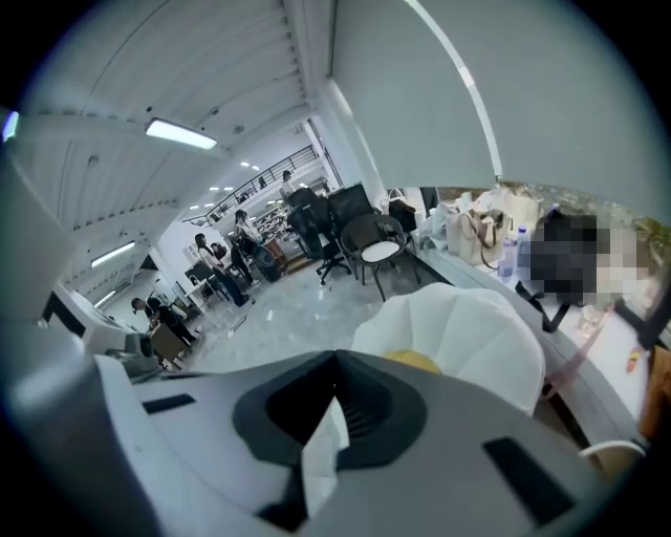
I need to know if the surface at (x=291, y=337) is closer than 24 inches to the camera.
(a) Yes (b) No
b
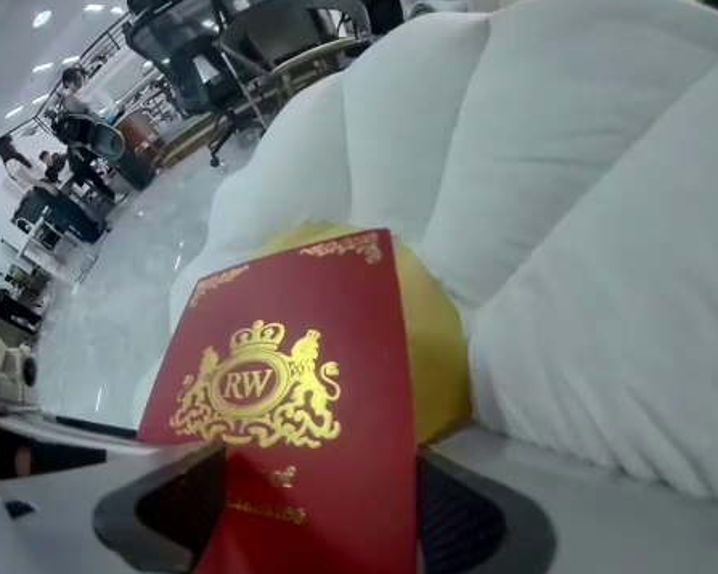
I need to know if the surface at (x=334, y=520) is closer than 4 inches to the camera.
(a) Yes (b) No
a
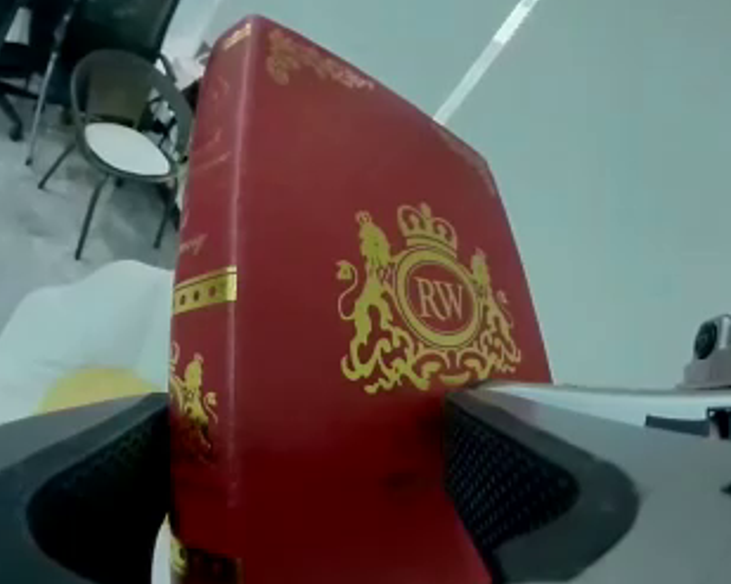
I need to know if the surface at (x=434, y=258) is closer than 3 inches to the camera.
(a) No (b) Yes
a
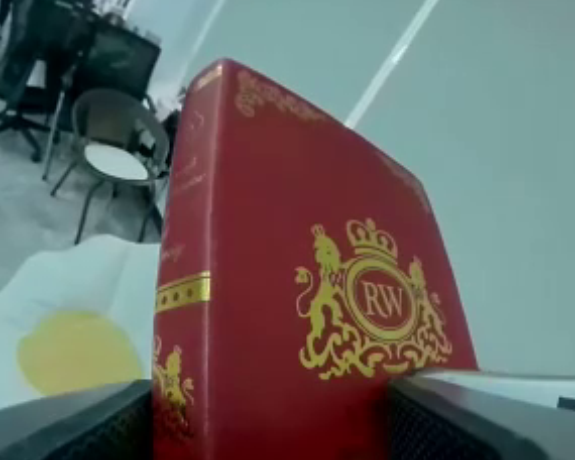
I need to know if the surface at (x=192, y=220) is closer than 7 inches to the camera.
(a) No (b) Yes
b
